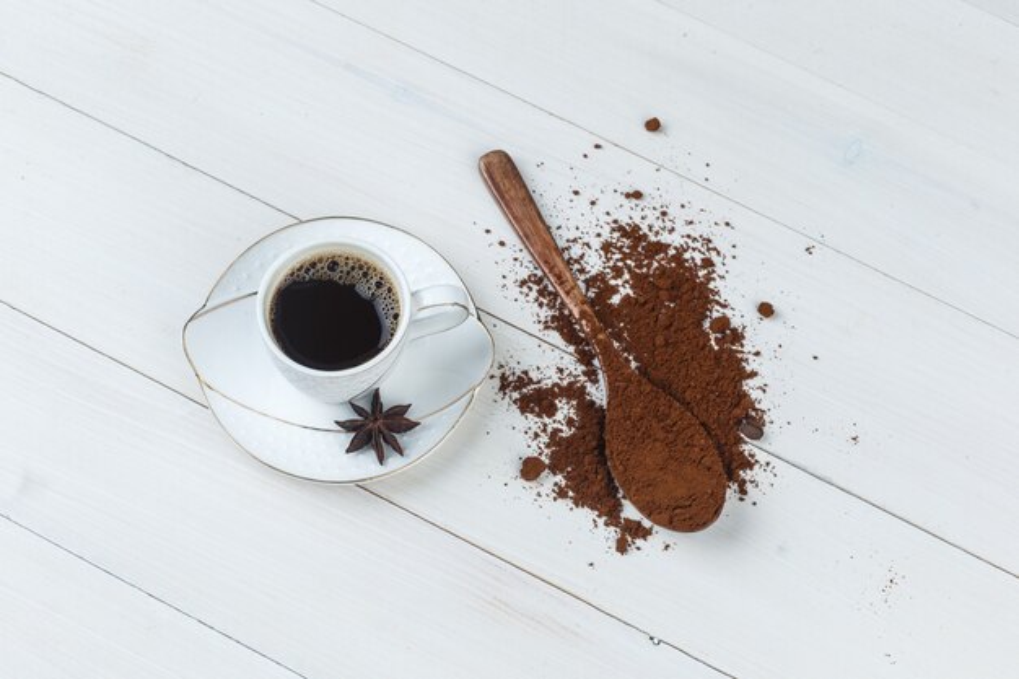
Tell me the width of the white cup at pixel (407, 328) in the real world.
6.2 centimetres.
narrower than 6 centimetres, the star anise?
Yep.
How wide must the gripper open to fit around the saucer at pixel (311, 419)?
13.3 centimetres.
